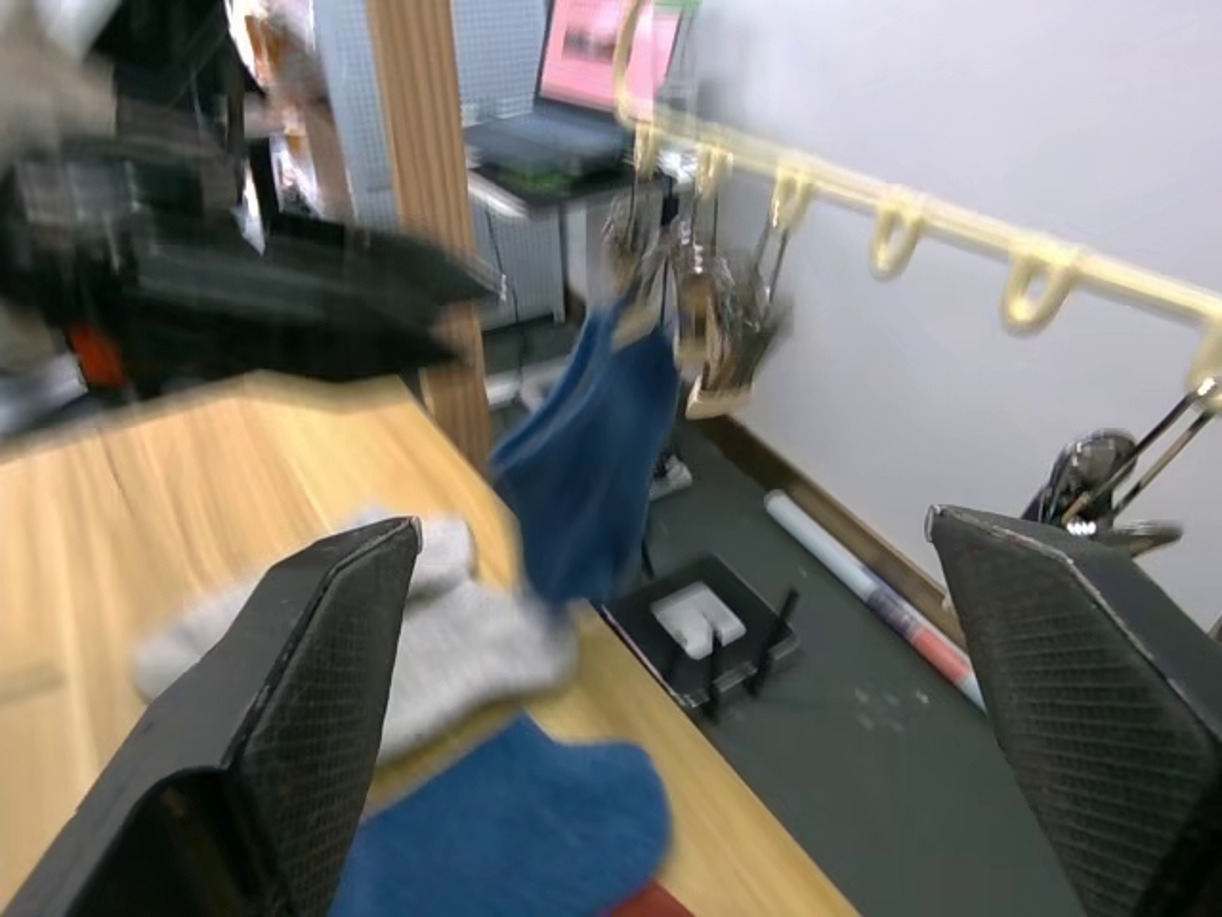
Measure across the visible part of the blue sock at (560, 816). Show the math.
Real span ≈ 12.3 cm
Edge pixels: (375, 816), (667, 816)
Span in the image = 667 - 375 = 292 px
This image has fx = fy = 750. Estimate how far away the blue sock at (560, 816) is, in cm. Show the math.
Distance = focal length · real span / span in the image = 750 · 12.3 / 292 = 31.6 cm
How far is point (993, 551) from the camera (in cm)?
9.0
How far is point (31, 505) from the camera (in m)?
0.49
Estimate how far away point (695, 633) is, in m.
1.14
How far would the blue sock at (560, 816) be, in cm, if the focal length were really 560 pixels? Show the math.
Distance = focal length · real span / span in the image = 560 · 12.3 / 292 = 23.6 cm
